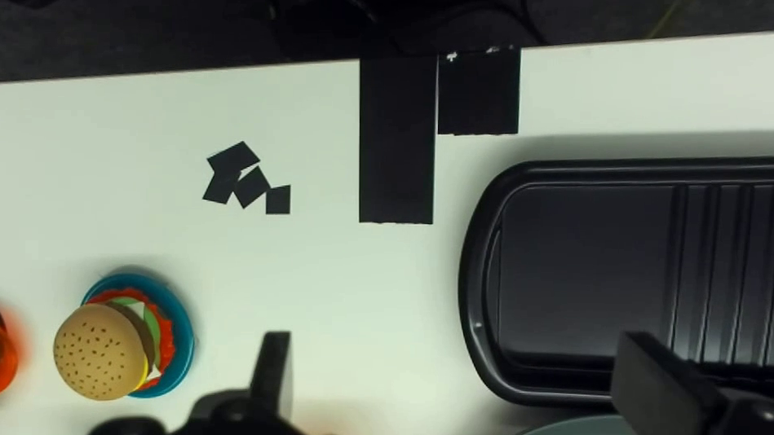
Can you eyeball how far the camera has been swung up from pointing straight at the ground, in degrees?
around 10°
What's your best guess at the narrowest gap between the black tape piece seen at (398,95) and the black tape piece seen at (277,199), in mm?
around 51 mm
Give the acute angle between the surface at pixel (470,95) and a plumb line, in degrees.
around 90°
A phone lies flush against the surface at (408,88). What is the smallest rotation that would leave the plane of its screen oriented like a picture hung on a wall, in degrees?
around 90°
